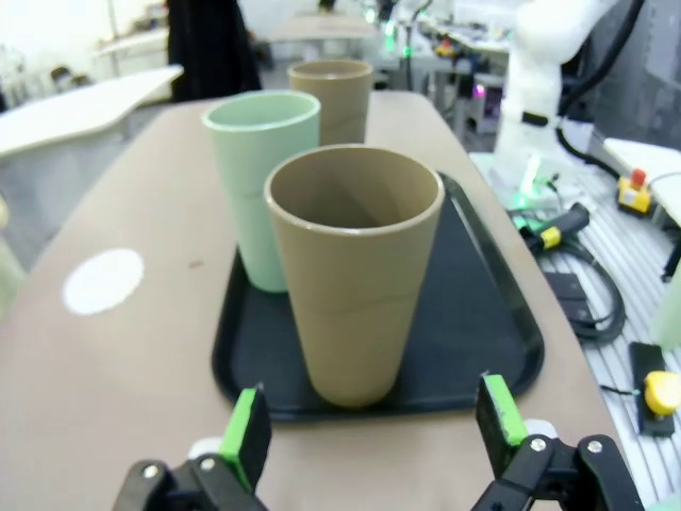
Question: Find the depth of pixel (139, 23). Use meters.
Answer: approx. 3.158 meters

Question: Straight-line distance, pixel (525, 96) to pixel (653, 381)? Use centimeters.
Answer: approx. 54.5 centimeters

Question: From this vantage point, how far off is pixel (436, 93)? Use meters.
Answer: approx. 2.127 meters

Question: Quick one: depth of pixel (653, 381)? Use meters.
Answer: approx. 0.363 meters

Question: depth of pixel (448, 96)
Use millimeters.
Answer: approx. 2208 millimeters

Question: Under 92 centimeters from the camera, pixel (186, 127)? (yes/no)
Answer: yes

